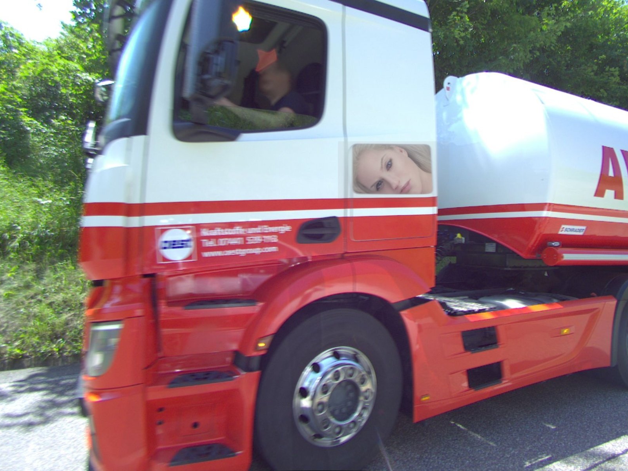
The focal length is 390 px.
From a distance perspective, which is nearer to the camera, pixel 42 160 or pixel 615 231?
pixel 615 231

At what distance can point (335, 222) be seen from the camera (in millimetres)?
2456

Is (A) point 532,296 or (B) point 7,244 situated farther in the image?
(B) point 7,244

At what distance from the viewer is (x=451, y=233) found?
9.54 ft

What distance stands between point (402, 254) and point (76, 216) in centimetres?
586

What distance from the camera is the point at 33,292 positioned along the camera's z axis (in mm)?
5373

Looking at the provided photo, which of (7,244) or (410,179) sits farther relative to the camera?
(7,244)

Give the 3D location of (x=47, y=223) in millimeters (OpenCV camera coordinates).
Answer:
(-4297, -177, 6389)

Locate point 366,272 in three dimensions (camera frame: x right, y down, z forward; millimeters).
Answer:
(355, 244, 2621)

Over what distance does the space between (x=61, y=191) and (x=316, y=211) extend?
646 cm

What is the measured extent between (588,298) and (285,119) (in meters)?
3.30

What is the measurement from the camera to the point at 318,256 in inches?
95.4

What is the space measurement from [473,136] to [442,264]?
40.6 inches

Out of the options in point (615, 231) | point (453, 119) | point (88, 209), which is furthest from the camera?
point (88, 209)

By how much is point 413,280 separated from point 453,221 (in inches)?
25.5

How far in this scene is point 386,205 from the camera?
8.57 ft

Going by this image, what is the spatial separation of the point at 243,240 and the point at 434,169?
4.87 ft

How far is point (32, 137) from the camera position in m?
7.98

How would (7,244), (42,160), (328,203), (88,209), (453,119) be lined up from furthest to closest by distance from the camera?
(42,160) → (88,209) → (7,244) → (453,119) → (328,203)

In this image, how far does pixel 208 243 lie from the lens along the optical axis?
2424 millimetres

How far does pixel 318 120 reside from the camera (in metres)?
2.28

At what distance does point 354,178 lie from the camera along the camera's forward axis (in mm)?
2522

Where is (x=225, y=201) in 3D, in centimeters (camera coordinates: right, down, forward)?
(-52, -19, 227)
